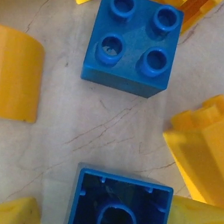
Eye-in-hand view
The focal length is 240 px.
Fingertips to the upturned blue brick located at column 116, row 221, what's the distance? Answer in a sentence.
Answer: Measured from the fingertips, the upturned blue brick located at column 116, row 221 is 1.0 centimeters away.
